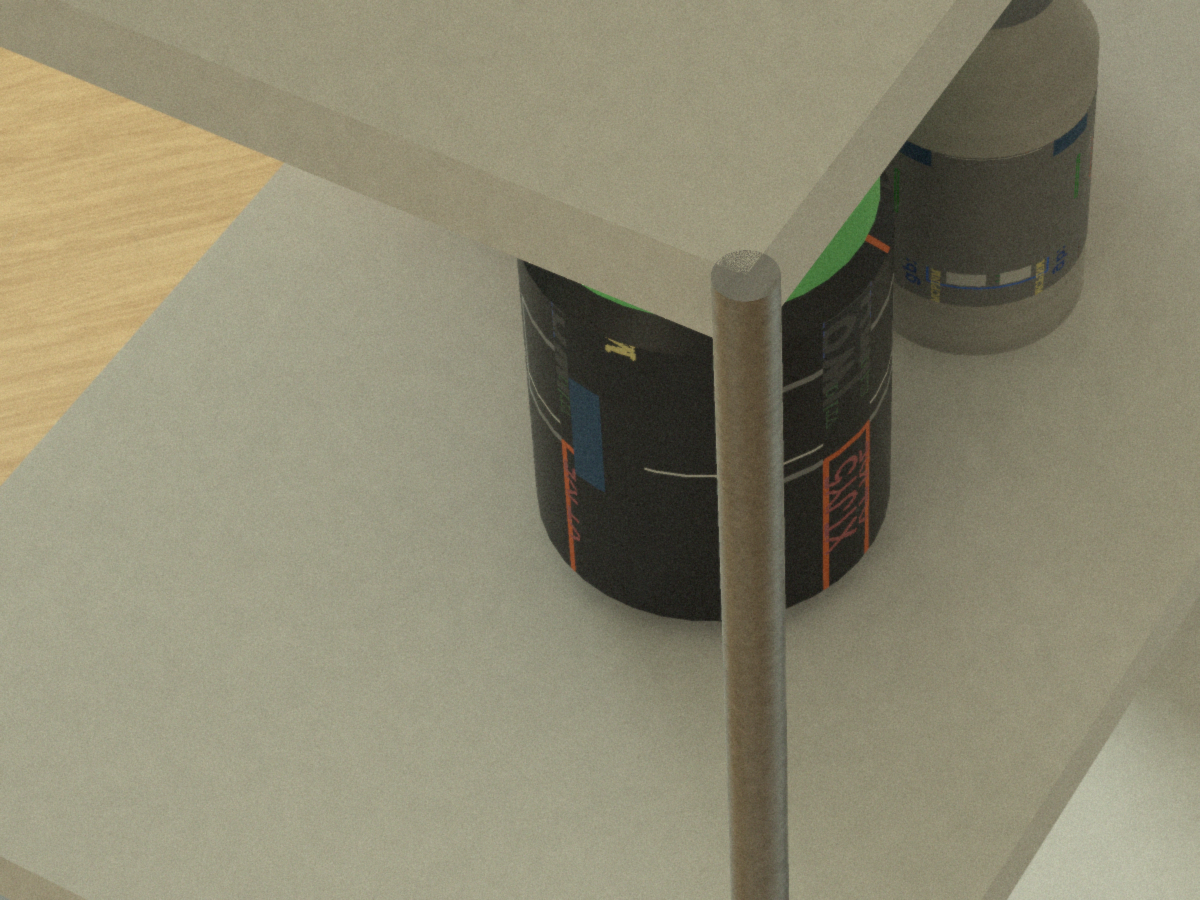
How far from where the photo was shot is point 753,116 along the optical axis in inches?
21.67

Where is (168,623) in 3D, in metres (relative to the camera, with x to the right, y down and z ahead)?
(-0.085, 0.034, 0.813)

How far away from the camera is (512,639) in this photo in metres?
0.807

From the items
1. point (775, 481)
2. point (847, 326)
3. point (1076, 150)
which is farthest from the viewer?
point (1076, 150)

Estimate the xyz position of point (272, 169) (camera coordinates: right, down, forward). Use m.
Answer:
(-0.200, -0.171, 2.511)

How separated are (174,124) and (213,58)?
199.4cm

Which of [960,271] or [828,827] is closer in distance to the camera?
[828,827]

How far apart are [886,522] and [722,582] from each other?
248mm

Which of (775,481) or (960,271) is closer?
(775,481)

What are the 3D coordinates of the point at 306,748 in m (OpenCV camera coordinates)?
(-0.056, 0.057, 0.792)

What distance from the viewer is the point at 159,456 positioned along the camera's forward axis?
84.2 cm

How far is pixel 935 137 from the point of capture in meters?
0.805

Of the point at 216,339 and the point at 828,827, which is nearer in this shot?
the point at 828,827

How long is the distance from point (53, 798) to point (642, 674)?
116 millimetres

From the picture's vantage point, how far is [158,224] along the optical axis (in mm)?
2485

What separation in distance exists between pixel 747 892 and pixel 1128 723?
0.476m

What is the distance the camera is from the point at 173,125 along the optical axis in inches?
99.97

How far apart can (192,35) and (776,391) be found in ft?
0.314

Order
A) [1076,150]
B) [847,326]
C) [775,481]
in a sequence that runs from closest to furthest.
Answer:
[775,481] → [847,326] → [1076,150]

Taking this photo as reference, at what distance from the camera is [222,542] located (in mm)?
826

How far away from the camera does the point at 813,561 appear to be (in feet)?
2.607

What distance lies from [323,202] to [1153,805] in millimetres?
314

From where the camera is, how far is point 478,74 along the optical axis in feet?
1.830
